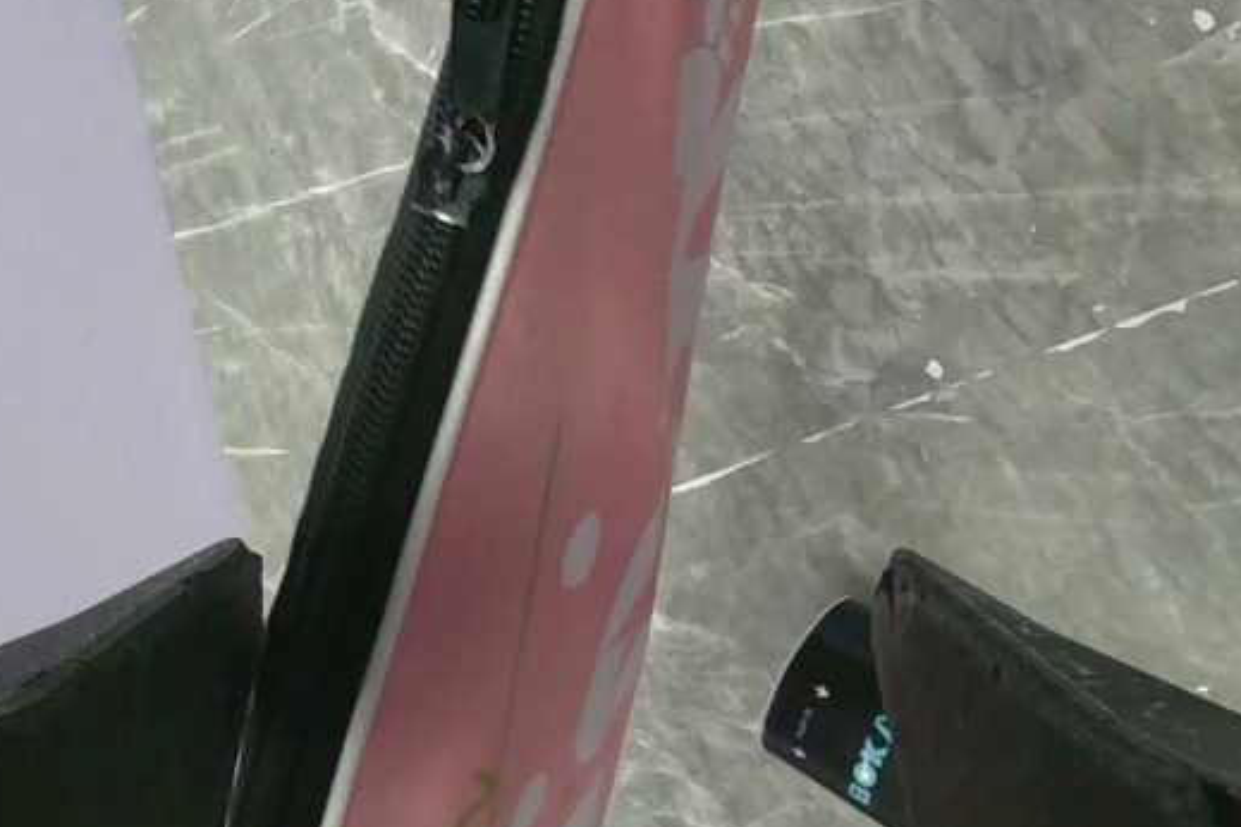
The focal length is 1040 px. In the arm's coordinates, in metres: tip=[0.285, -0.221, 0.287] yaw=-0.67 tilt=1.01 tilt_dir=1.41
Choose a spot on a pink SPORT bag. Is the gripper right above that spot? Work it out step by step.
Pink SPORT bag: pixel (548, 228)
Where the gripper would land: (569, 569)
Error right in the image ≈ 0.011 m, ignoring height (the point only appears left of the landing spot because of the viewpoint)
Error up in the image ≈ 0.046 m
Image right, in the arm's axes = (cos(yaw), sin(yaw)) = (cos(-0.67), sin(-0.67)) = (0.784, -0.621)
Image up, in the arm's axes = (-sin(yaw), cos(yaw)) = (0.621, 0.784)
Move = error right × image right + error up × image up = 0.011 × (0.784, -0.621) + 0.046 × (0.621, 0.784) = (0.037, 0.029) m
Goal = tip + move = (0.285, -0.221) + (0.037, 0.029) = (0.322, -0.192) m
Length of the move = √(0.037² + 0.029²) = 0.047 m
Lined up (within 0.02 m)? 0.047 ≥ 0.02, so no
